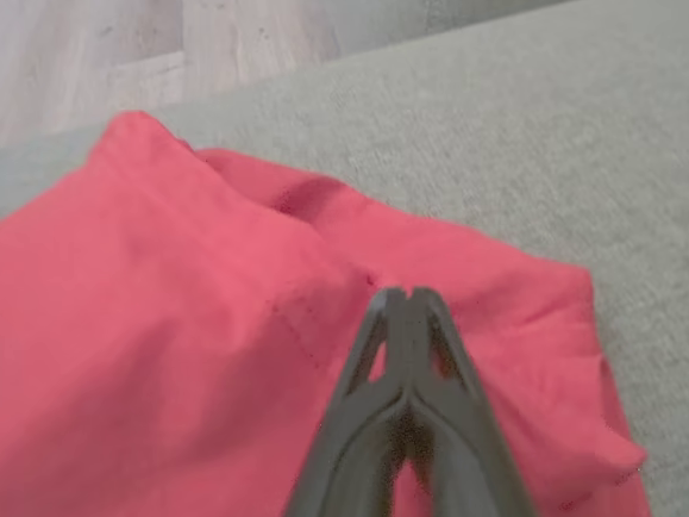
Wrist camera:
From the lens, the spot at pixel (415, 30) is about 44.1 cm away.
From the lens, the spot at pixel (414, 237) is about 15.4 cm away.
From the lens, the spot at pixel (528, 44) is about 24.5 cm away.
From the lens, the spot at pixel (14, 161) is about 27.1 cm away.
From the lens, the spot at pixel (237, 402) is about 10.7 cm away.
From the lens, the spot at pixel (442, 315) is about 9.4 cm away.
